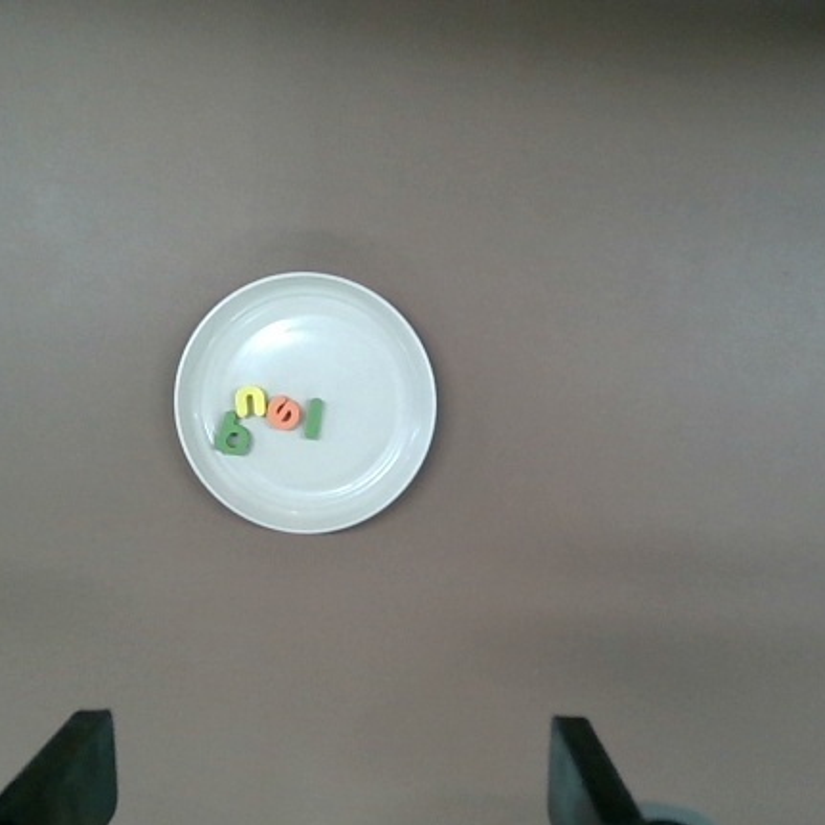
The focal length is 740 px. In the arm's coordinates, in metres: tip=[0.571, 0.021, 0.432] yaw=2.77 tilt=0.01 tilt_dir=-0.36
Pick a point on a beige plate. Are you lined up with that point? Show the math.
Beige plate: at (347, 479)
Spot straight below the gripper: (372, 475)
Gap right in the picture ≈ -0.020 m
Gap up in the picture ≈ -0.004 m
Picture right, in the arm's axes = (cos(yaw), sin(yaw)) = (cos(2.77), sin(2.77)) = (-0.932, 0.363)
Picture up, in the arm's axes = (-sin(yaw), cos(yaw)) = (-0.363, -0.932)
Move = gap right × picture right + gap up × picture up = -0.020 × (-0.932, 0.363) + (-0.004) × (-0.363, -0.932) = (0.020, -0.004) m
New position = tip + move = (0.571, 0.021) + (0.020, -0.004) = (0.591, 0.017) m
Length of the move = √(0.020² + (-0.004)²) = 0.02040 m
Lined up (within 0.02 m)? 0.02040 ≥ 0.02, so no
